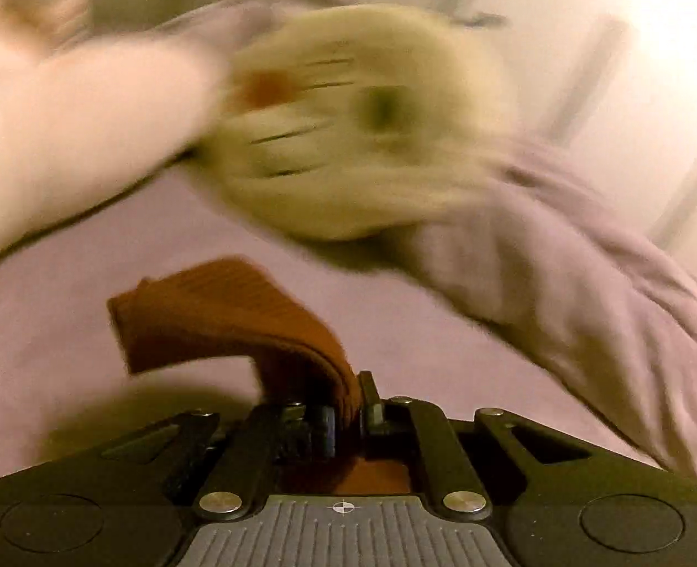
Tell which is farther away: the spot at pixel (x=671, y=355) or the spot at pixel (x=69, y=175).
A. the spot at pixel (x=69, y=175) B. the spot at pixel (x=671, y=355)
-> B
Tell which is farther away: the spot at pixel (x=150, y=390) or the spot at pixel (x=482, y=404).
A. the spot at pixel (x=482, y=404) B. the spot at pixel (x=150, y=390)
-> A
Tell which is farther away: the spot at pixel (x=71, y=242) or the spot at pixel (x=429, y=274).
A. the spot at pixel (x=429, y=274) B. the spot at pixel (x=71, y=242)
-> A
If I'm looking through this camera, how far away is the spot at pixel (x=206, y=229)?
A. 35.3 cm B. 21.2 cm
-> A
